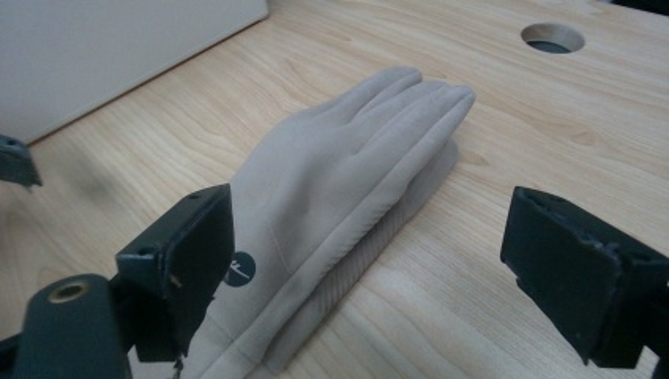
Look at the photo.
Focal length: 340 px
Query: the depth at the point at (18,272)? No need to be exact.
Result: 0.19 m
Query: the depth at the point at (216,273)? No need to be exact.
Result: 0.09 m
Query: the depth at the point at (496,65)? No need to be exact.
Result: 0.28 m
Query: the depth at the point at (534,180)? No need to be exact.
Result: 0.20 m
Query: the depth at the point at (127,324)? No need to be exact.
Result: 0.06 m
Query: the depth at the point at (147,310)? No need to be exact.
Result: 0.07 m
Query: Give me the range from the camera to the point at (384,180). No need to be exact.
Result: 0.17 m
